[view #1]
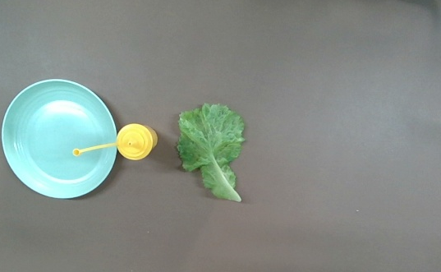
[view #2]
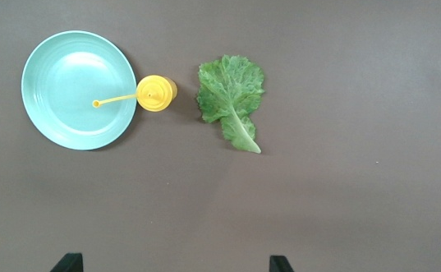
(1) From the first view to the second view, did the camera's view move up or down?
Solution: down
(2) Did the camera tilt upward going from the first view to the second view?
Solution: no
